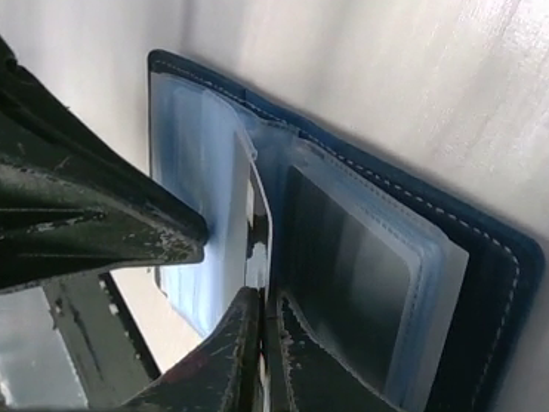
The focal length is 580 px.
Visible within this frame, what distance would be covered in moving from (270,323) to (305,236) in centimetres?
3.1

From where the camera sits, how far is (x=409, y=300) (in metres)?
0.110

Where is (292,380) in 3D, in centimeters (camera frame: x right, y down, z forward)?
(0.3, 2.6, 8.7)

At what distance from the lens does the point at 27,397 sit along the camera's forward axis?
65.0cm

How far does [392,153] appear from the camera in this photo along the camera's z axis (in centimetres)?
13.1

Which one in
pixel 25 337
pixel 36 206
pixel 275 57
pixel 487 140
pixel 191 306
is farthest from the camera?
pixel 25 337

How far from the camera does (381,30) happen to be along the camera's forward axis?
5.06 inches

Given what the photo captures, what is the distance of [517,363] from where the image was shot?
0.113 metres

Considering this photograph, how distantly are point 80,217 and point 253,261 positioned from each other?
0.213 feet

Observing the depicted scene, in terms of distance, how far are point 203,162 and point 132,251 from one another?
0.129 ft

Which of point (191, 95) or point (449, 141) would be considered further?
point (191, 95)

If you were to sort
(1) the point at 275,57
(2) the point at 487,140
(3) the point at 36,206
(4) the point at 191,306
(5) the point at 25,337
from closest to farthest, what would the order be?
(2) the point at 487,140 < (1) the point at 275,57 < (3) the point at 36,206 < (4) the point at 191,306 < (5) the point at 25,337

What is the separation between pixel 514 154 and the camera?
0.106 metres

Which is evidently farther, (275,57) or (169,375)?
(275,57)

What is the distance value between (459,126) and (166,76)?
0.398 feet

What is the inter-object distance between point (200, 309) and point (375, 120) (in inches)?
4.39

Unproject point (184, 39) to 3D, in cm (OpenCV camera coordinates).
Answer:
(-3.2, -5.9, 20.6)

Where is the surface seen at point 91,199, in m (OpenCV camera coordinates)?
(-0.057, -0.002, 0.180)

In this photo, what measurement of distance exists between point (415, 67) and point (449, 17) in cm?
1.3

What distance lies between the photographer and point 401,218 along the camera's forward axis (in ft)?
0.379

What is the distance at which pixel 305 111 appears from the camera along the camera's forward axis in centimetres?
15.6

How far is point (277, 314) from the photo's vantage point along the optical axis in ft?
0.393

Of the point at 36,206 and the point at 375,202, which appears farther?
the point at 36,206
